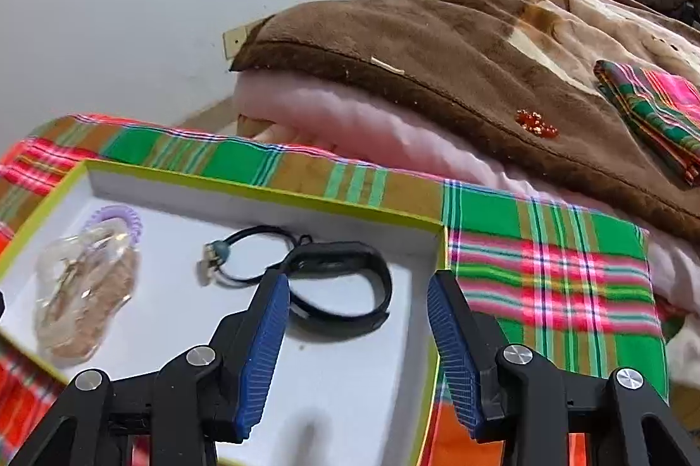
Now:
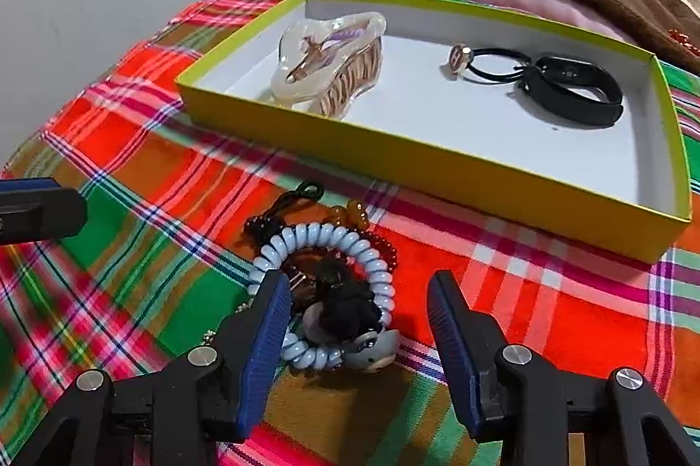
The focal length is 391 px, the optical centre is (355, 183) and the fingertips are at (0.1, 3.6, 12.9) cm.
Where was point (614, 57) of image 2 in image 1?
[393, 230]
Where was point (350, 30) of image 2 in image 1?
[100, 246]
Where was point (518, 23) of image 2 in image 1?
[279, 203]
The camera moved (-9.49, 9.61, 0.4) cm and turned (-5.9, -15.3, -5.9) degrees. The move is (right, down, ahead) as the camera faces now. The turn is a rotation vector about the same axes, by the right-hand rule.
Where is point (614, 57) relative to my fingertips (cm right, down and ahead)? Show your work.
Match in image 1: (393, 230)
Lens distortion: too large to triangulate
Estimated depth ≈ 21.1 cm
Right of the camera ≈ 17.5 cm
Down from the camera ≈ -8.6 cm
Offset = (right, down, depth) − fingertips = (17.5, -8.6, 21.1) − (0.1, 3.6, 12.9) = (17.4, -12.2, 8.2) cm
Would closing now pinch that exact spot? no
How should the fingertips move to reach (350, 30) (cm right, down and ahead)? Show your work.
Match in image 1: (100, 246)
Lens distortion: too large to triangulate
Estimated depth ≈ 23.0 cm
Right of the camera ≈ -0.3 cm
Down from the camera ≈ -9.6 cm
Offset = (right, down, depth) − fingertips = (-0.3, -9.6, 23.0) − (0.1, 3.6, 12.9) = (-0.4, -13.2, 10.1) cm
Would closing now pinch that exact spot? no
